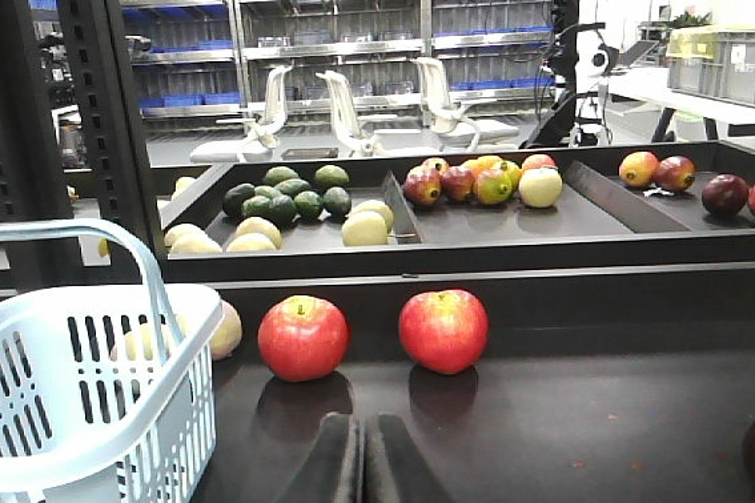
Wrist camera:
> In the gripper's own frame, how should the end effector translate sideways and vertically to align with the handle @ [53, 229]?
188mm to the left, then 37mm down
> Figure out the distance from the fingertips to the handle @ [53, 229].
360mm
